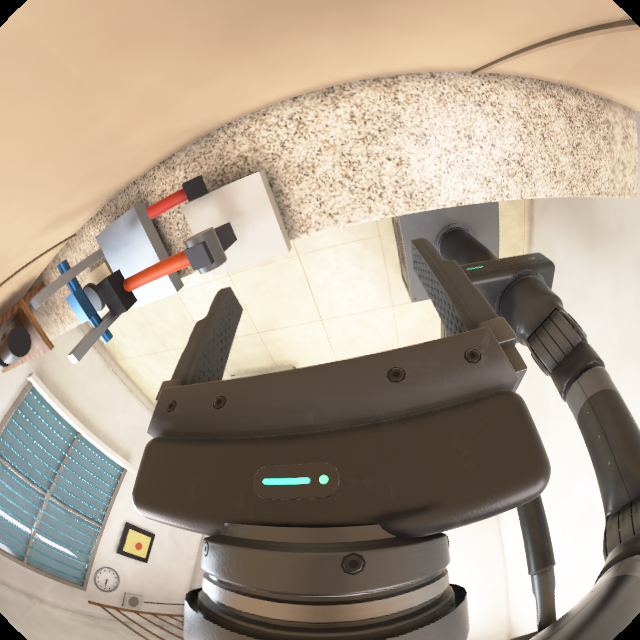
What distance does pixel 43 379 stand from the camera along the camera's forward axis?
50.95 inches

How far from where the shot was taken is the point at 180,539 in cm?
211.0

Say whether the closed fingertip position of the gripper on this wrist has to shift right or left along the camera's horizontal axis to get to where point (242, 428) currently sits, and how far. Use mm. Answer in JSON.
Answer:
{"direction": "left", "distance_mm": 20}

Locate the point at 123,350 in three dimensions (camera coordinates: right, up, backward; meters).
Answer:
(-1.914, -0.297, -2.036)

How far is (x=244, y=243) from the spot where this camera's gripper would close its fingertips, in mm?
267

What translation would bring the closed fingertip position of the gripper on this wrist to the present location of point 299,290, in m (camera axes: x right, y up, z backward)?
(-0.121, 0.147, -1.373)

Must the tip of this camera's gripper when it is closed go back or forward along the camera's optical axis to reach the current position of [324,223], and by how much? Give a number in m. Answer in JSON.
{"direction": "forward", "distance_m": 0.236}

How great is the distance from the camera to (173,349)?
1933 mm

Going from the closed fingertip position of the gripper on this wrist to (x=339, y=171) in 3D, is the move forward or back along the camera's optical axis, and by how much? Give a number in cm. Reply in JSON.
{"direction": "forward", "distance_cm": 18.6}

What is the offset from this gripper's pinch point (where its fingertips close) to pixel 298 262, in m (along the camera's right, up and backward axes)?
(-0.119, 0.292, -1.267)

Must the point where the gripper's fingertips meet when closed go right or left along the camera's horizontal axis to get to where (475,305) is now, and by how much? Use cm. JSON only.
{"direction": "right", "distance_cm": 5.8}

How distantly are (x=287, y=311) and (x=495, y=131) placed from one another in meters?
1.458

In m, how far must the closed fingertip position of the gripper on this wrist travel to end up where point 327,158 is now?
0.271

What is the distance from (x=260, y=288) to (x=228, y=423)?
152.4 centimetres

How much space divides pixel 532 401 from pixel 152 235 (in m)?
2.212

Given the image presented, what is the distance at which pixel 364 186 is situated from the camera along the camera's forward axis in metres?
0.349

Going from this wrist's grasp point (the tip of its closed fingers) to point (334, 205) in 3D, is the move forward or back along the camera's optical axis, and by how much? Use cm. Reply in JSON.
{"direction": "forward", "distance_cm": 21.8}

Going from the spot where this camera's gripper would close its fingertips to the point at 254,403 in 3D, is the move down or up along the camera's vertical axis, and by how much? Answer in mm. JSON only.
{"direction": "down", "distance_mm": 49}

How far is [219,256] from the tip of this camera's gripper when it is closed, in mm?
184

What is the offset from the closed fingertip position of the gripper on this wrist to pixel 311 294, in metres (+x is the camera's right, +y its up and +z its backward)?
(-0.050, 0.124, -1.383)
